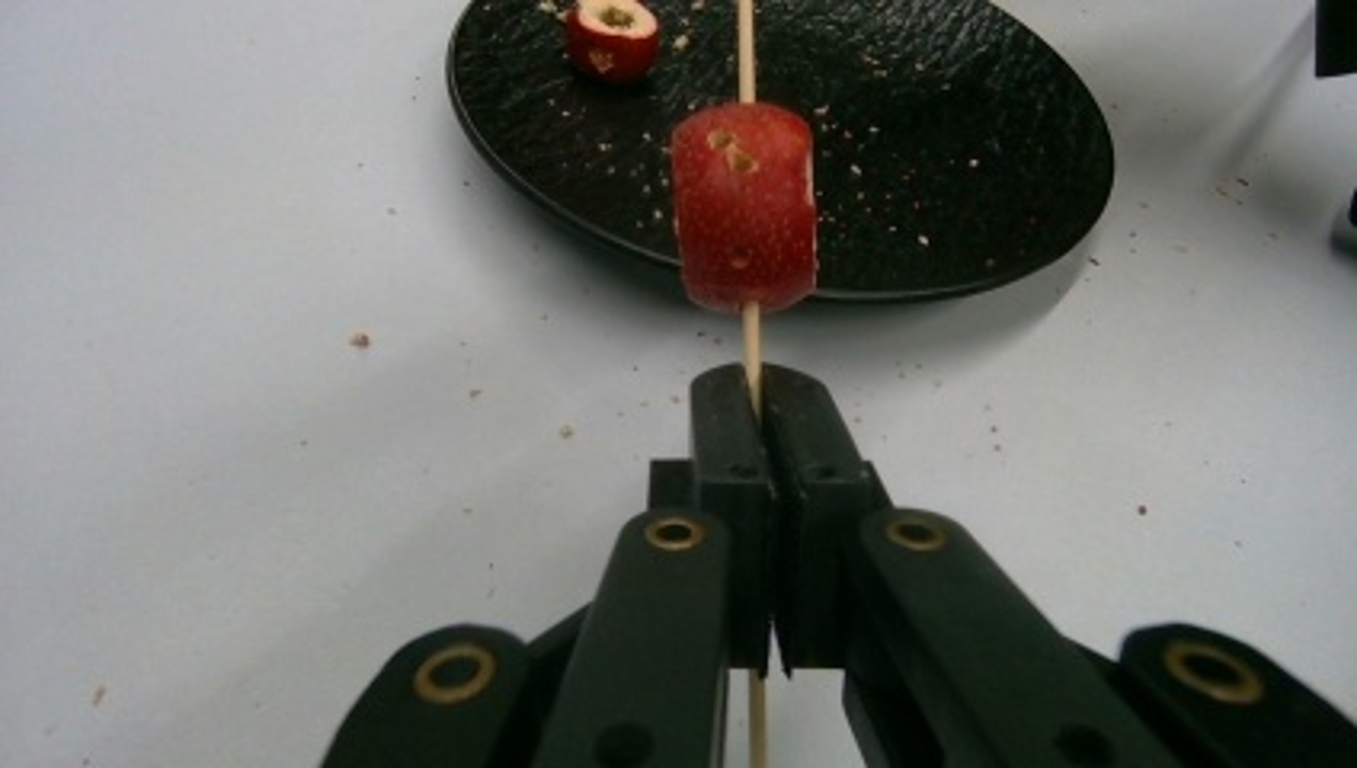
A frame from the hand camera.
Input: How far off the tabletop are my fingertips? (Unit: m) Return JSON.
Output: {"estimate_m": 0.04}
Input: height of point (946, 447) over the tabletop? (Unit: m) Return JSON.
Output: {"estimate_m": 0.00}
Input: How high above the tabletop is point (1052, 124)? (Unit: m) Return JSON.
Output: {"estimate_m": 0.02}
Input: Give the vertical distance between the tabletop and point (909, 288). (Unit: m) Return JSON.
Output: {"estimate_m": 0.02}
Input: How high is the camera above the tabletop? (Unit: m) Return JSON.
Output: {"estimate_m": 0.14}
